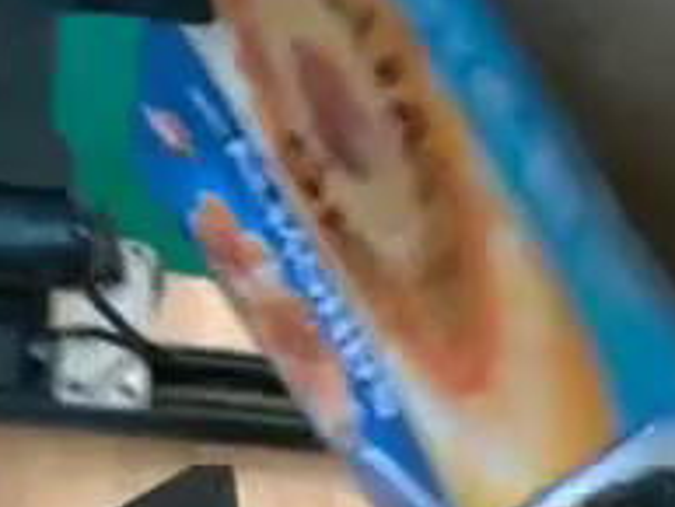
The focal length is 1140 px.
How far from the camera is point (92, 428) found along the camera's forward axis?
2.230 feet

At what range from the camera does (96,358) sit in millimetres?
697

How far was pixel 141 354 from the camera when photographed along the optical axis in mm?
714

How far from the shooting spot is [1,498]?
0.62 meters

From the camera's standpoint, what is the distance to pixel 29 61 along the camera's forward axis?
60.4cm

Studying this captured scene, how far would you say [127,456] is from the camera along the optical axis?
26.20 inches
